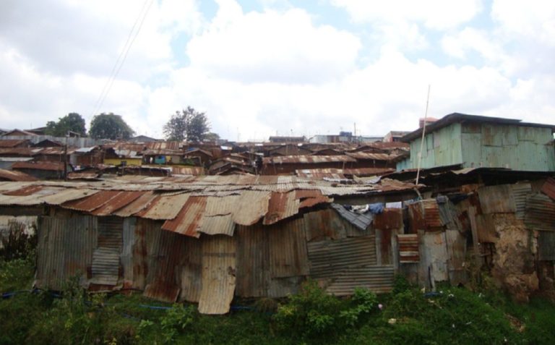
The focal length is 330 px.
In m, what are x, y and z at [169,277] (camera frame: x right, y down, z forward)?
(-3.01, 2.92, 9.16)

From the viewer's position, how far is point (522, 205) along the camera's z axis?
29.1 feet

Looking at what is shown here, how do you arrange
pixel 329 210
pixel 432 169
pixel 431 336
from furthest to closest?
pixel 432 169 > pixel 329 210 > pixel 431 336

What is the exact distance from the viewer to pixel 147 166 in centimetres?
2786

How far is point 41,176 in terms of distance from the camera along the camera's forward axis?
26.4m

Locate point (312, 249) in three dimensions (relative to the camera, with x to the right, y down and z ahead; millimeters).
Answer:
(932, 2037, 8734)

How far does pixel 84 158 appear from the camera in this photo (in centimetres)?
3222

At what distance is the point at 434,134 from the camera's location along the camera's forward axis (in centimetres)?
1694

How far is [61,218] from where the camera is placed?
388 inches

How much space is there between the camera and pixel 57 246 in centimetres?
977

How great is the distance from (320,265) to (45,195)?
348 inches

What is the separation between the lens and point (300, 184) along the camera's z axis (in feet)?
38.8

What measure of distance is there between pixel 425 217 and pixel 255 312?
5.22 meters

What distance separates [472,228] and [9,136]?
49.9 metres

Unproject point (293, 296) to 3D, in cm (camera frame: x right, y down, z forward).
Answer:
(41, 310, 825)

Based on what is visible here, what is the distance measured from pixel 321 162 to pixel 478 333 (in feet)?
68.3

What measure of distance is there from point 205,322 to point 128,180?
884 cm

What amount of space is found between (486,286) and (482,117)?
28.6 feet

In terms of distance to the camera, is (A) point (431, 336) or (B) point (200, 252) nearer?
(A) point (431, 336)

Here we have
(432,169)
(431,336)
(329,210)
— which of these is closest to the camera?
(431,336)

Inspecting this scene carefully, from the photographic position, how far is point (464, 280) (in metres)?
9.00

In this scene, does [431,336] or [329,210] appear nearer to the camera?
[431,336]

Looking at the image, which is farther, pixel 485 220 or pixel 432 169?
pixel 432 169
